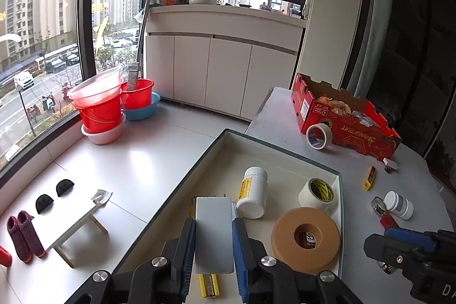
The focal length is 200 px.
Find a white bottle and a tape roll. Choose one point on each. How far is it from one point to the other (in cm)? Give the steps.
White bottle: at (252, 200), depth ~ 21.2 cm
Tape roll: at (305, 237), depth ~ 20.9 cm
Difference across the image ~ 8.3 cm
Depth difference = 21.2 - 20.9 = 0.3 cm
Distance = sqrt(difference across the image**2 + depth difference**2) = sqrt(8.3**2 + 0.3**2) = 8.3 cm
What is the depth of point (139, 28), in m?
1.132
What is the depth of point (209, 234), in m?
0.119
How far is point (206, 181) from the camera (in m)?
0.273
